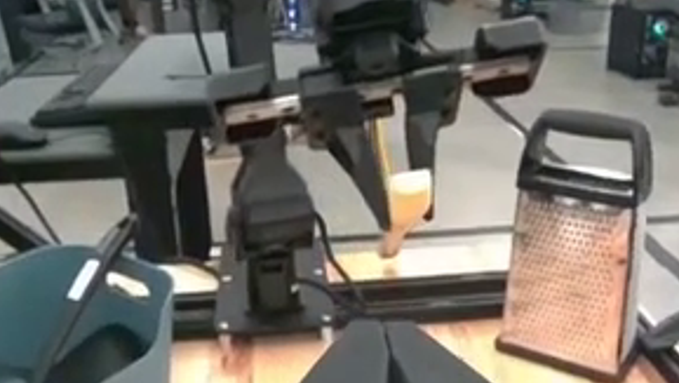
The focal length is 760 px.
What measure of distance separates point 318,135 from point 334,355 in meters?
0.340

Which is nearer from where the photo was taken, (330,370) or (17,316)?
(330,370)

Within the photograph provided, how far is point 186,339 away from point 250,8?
349 mm

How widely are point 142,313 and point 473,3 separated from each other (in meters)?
6.416

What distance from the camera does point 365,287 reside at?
865mm

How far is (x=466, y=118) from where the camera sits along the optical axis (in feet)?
15.328

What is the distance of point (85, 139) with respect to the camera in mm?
1273

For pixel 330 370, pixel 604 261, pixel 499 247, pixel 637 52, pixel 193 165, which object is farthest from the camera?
pixel 637 52

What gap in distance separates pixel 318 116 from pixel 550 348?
17.61 inches

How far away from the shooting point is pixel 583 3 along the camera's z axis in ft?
20.961

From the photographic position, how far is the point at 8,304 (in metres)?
0.699

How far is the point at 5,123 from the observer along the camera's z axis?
4.181 feet

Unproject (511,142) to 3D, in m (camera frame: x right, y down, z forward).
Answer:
(0.942, -0.267, 4.239)

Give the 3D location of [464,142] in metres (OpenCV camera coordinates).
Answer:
(0.690, -0.270, 4.280)

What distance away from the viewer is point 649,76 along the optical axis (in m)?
5.324

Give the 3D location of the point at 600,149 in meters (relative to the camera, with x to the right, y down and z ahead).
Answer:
(0.233, -0.037, 0.690)

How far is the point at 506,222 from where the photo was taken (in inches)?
127.16

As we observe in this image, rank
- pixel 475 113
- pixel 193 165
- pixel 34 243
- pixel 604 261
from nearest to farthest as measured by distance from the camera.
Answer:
pixel 604 261 → pixel 34 243 → pixel 193 165 → pixel 475 113

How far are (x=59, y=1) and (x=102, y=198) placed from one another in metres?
2.124

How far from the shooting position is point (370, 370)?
0.282 ft

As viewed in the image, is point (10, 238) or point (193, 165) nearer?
point (10, 238)

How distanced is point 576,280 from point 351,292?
0.253m
